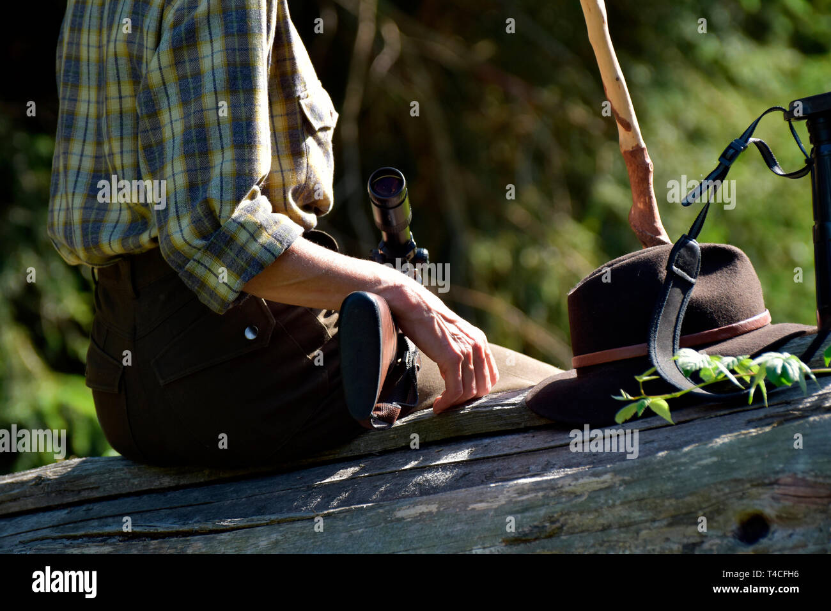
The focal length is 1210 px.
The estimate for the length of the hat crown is 192 mm.
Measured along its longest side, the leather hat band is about 200 mm.
